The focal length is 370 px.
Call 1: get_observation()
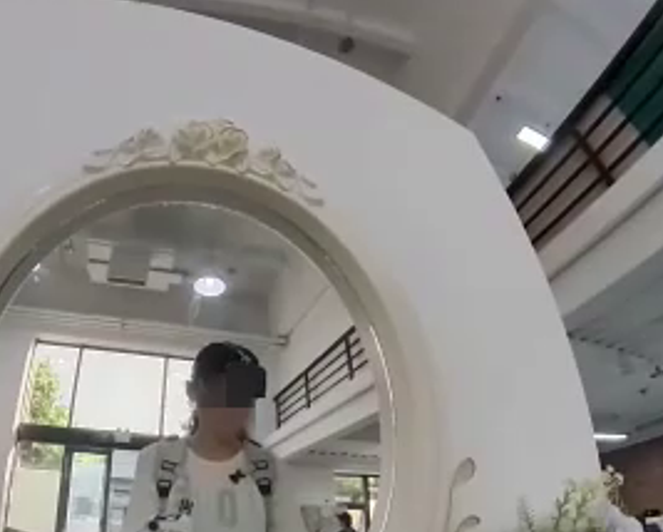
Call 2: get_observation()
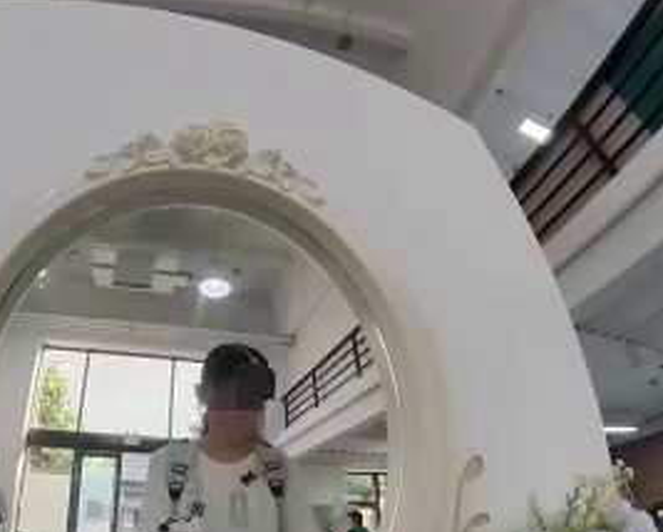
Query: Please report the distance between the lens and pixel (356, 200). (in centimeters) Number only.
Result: 62.3
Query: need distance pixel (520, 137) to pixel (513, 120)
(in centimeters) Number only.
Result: 25.2
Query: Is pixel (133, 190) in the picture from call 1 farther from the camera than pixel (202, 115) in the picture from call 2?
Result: No.
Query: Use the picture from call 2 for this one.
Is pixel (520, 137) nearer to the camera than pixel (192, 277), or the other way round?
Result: pixel (192, 277)
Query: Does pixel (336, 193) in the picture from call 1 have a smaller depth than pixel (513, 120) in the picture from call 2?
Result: Yes.
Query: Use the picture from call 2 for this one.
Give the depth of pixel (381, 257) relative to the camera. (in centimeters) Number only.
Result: 50.1
